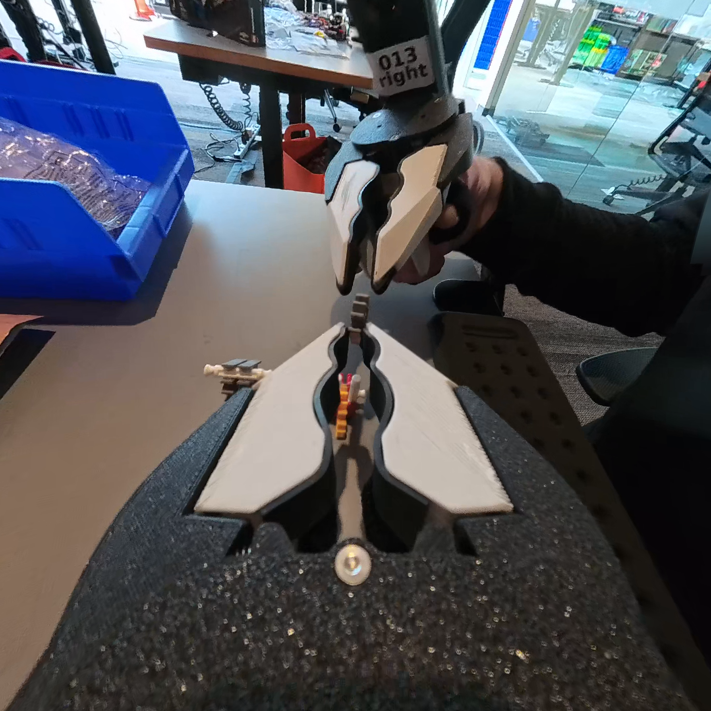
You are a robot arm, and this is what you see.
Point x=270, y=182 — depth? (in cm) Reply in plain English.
Point x=270, y=182 appears at a camera distance of 145.5cm.
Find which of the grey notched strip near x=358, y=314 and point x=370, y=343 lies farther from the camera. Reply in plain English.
In terms of distance to the camera, between the grey notched strip near x=358, y=314 and point x=370, y=343 the larger belongs to the grey notched strip near x=358, y=314.
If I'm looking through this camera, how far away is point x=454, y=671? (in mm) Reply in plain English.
Point x=454, y=671 is at a depth of 40mm.
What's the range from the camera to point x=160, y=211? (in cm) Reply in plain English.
Looking through the camera, point x=160, y=211 is about 28.6cm away.
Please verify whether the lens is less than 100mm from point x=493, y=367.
No
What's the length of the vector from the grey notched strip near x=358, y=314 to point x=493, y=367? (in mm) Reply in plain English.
The direct distance between the grey notched strip near x=358, y=314 and point x=493, y=367 works out to 160mm.
